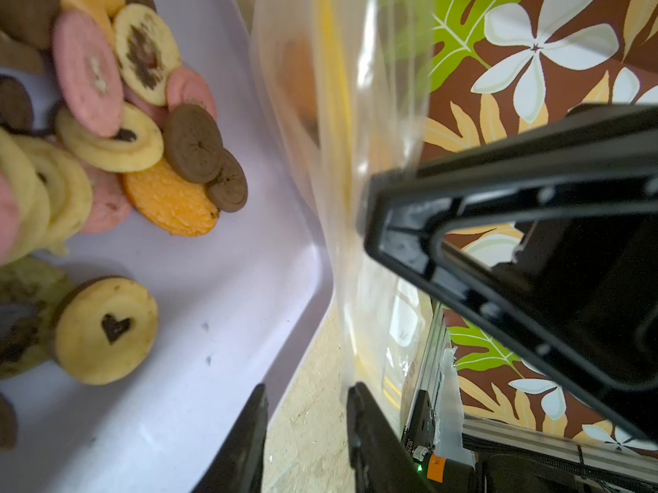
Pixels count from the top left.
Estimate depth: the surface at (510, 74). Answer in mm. 392 mm.
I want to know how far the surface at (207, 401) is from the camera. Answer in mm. 122 mm.
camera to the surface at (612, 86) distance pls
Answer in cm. 35.4 cm.
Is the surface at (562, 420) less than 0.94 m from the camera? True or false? True.
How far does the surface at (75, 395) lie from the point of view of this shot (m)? 0.083 m.
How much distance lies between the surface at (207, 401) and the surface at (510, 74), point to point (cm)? 49.4 cm.
